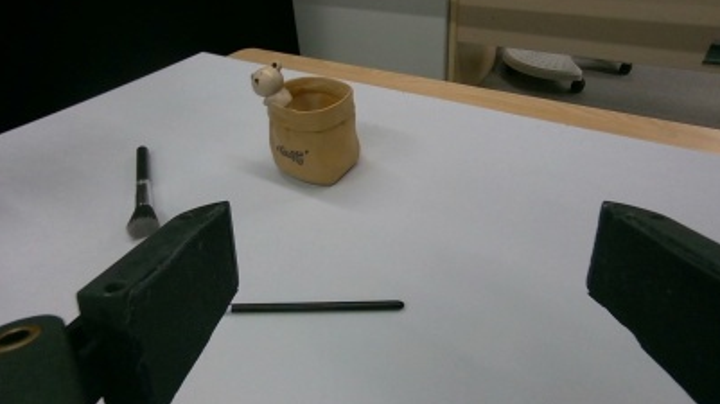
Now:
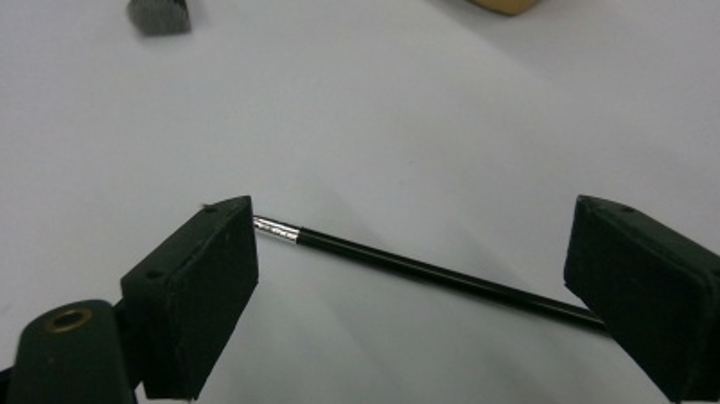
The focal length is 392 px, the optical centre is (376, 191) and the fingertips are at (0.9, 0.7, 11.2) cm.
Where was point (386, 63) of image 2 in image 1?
[270, 222]
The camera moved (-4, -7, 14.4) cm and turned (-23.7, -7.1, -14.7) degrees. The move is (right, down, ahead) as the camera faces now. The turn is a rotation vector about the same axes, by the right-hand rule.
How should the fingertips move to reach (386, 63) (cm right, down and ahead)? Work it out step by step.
Same point in image 1: (270, 222)
Lens distortion: small
With the camera's turn undone = (270, 222) rotated by (23.7, 7.1, 14.7) degrees = (333, 34)
Shift in x = 333 − 386 = -53 px
Pixels from centre = 333 − 376 = -43 px
Depth = (focal length × move right − pixels from centre × move ahead) ÷ shift = (392 × (-4) − (-43) × 14.4) ÷ (-53) = (-1568 − (-619.2)) ÷ (-53) = -948.8 ÷ (-53) = 17.9 cm
Right of the camera = (x − centre x) × depth ÷ focal length = (386 − 376) × 17.9 ÷ 392 = 0.5 cm
Down from the camera = (y − centre y) × depth ÷ focal length = (63 − 191) × 17.9 ÷ 392 = -5.8 cm
From the fingertips = (right, down, depth) − fingertips = (0.5, -5.8, 17.9) − (0.9, 0.7, 11.2) = (-0.4, -6.5, 6.7) cm
Is that point where the fingertips would close? no
